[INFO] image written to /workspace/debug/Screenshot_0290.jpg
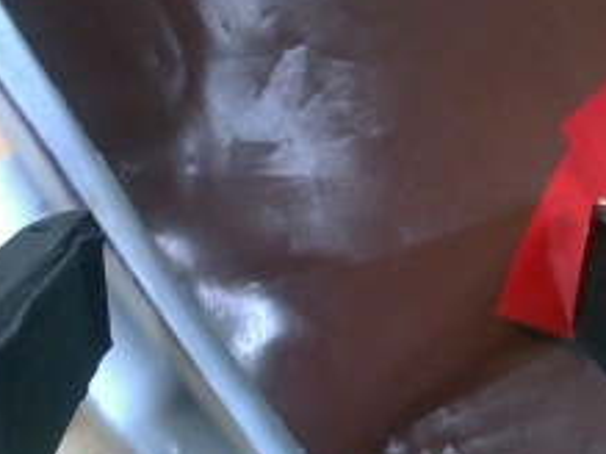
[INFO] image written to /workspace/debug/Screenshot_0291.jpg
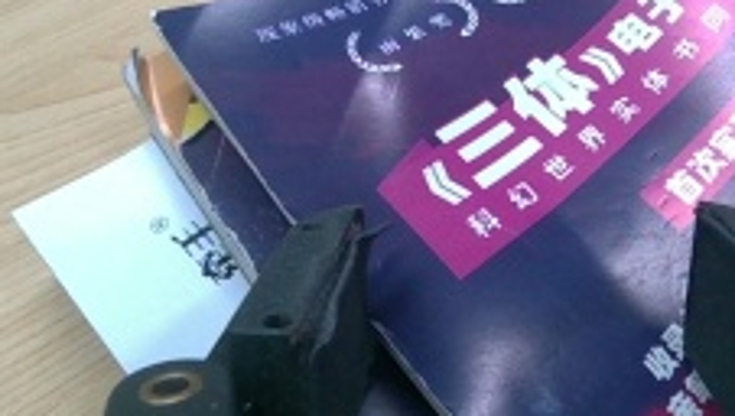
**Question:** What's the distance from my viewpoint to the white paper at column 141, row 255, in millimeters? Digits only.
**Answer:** 134

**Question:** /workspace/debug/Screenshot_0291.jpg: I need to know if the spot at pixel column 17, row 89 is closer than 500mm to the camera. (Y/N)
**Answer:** Y.

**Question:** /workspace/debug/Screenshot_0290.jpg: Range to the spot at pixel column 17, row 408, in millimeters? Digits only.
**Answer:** 66

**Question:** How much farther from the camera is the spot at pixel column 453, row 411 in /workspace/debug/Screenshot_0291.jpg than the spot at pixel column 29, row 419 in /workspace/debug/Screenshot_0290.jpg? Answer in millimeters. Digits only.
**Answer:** 35

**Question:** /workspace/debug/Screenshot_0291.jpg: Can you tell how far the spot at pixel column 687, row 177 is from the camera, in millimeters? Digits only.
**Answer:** 131

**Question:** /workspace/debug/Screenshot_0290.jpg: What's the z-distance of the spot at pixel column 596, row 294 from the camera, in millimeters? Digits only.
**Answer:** 96

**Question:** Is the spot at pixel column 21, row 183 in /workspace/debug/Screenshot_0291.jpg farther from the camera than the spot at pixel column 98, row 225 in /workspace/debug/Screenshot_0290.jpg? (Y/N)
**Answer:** Y.

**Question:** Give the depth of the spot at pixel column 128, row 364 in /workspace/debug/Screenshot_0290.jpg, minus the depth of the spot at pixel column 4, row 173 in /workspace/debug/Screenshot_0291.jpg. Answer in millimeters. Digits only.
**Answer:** -53

